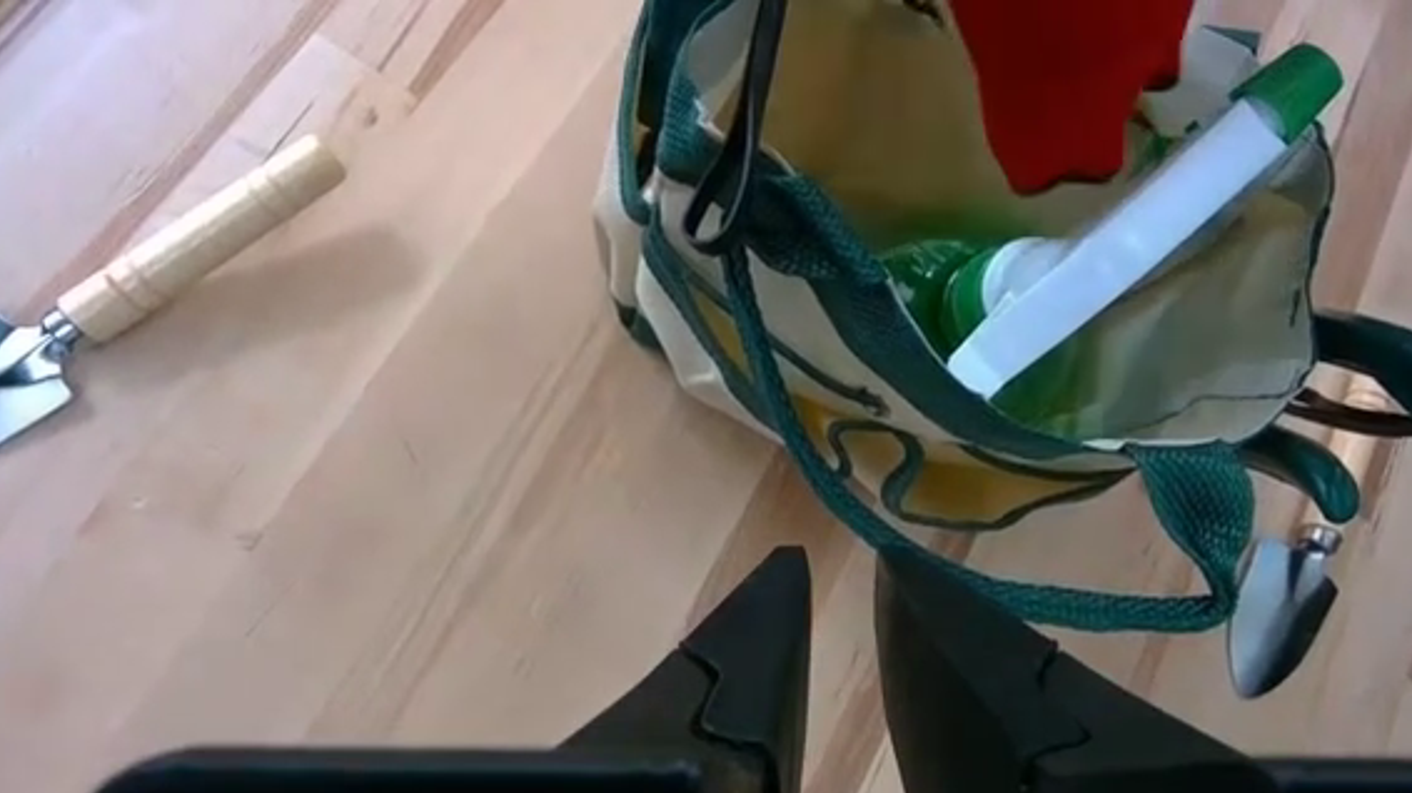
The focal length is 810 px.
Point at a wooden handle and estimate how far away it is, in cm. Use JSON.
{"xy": [173, 260], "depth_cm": 24.9}
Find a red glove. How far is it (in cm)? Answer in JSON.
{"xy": [1071, 53], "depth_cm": 17.6}
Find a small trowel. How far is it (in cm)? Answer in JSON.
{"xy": [18, 390], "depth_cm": 24.3}
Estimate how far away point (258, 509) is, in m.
0.258
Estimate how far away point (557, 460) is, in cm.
28.6
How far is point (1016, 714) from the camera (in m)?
0.063
